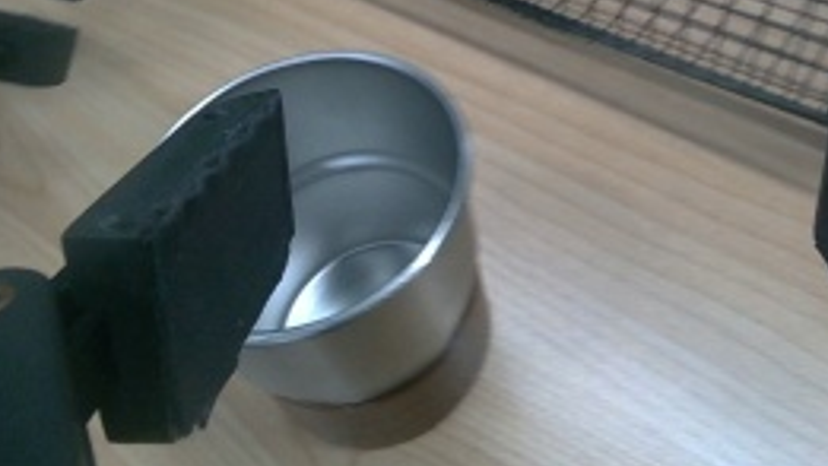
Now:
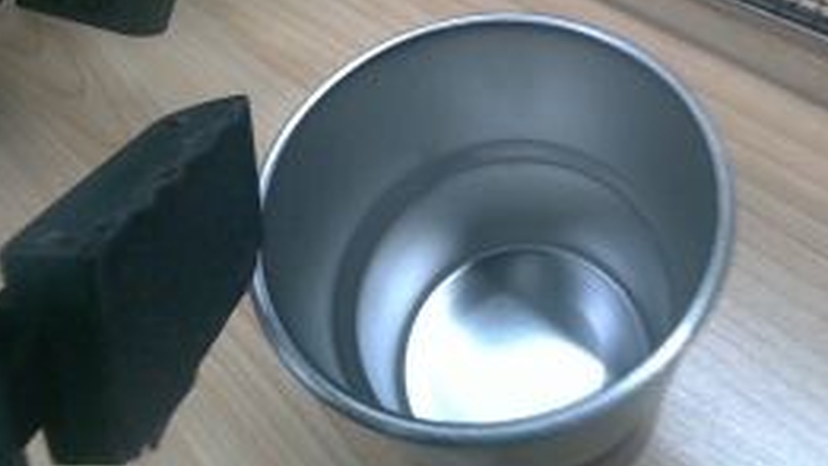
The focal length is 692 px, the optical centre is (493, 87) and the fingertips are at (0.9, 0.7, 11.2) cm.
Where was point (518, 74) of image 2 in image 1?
[345, 98]
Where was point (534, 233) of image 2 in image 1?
[386, 230]
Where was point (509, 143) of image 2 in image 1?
[350, 155]
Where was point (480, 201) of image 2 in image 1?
[336, 206]
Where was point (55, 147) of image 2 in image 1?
out of view
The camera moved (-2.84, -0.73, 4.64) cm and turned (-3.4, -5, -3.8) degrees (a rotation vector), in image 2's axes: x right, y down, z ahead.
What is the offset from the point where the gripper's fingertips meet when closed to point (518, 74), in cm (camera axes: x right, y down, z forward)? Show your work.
In image 1: (345, 98)
Lens distortion: small
With the camera's turn undone = (345, 98) rotated by (3.4, 5, 3.8) degrees = (408, 49)
Disparity in x = 408 − 518 = -110 px
Pixels from centre = 408 − 493 = -85 px
Depth = (focal length × move right − pixels from centre × move ahead) / disparity = (692 × (-2.84) − (-85) × 4.64) / (-110) = (-1965.28 − (-394.4)) / (-110) = -1570.88 / (-110) = 14.3 cm
Right of the camera = (x − centre x) × depth / focal length = (518 − 493) × 14.3 / 692 = 0.5 cm
Down from the camera = (y − centre y) × depth / focal length = (74 − 87) × 14.3 / 692 = -0.3 cm
From the fingertips = (right, down, depth) − fingertips = (0.5, -0.3, 14.3) − (0.9, 0.7, 11.2) = (-0.4, -1.0, 3.1) cm
Is that point where the fingertips would close? no
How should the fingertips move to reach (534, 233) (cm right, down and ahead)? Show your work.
In image 1: (386, 230)
Lens distortion: small
With the camera's turn undone = (386, 230) rotated by (3.4, 5, 3.8) degrees = (440, 181)
Disparity in x = 440 − 534 = -94 px
Pixels from centre = 440 − 493 = -53 px
Depth = (focal length × move right − pixels from centre × move ahead) / disparity = (692 × (-2.84) − (-53) × 4.64) / (-94) = (-1965.28 − (-245.92)) / (-94) = -1719.36 / (-94) = 18.3 cm
Right of the camera = (x − centre x) × depth / focal length = (534 − 493) × 18.3 / 692 = 1.1 cm
Down from the camera = (y − centre y) × depth / focal length = (233 − 87) × 18.3 / 692 = 3.9 cm
From the fingertips = (right, down, depth) − fingertips = (1.1, 3.9, 18.3) − (0.9, 0.7, 11.2) = (0.2, 3.2, 7.1) cm
Is that point where the fingertips would close? no
